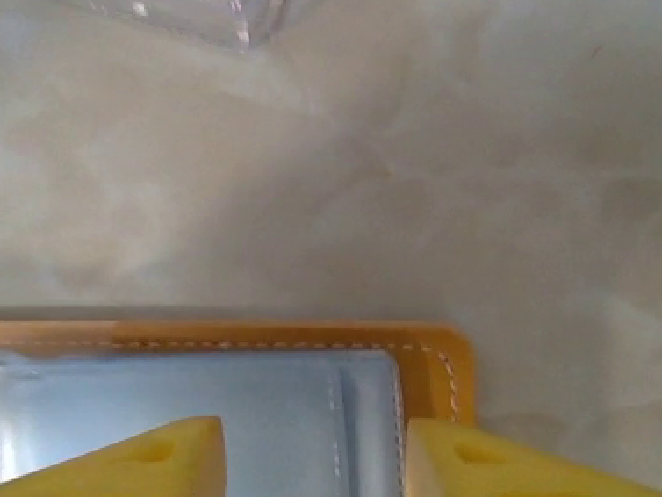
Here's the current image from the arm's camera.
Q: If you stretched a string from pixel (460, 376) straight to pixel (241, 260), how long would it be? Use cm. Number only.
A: 4.0
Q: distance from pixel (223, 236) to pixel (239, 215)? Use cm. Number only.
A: 0.4
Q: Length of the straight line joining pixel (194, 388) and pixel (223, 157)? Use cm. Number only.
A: 3.9
